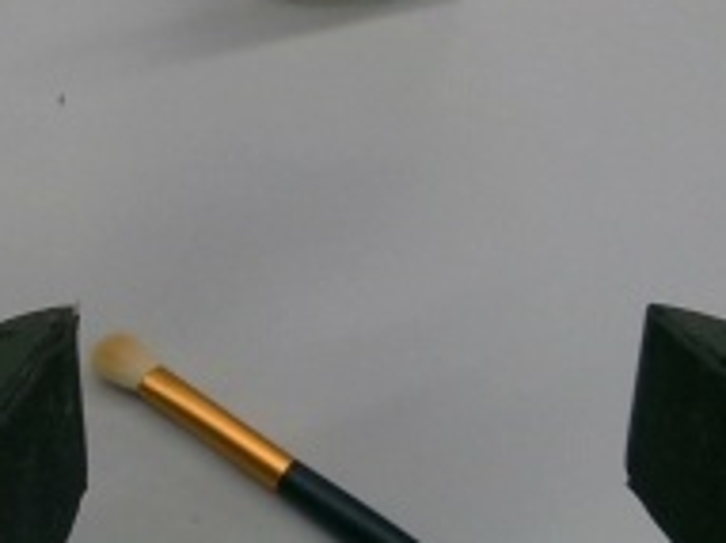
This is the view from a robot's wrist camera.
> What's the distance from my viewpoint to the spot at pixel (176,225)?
Depth: 20.1 centimeters.
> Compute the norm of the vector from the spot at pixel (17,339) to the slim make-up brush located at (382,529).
approx 9.0 centimeters
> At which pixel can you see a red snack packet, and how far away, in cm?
I can't see the red snack packet here.
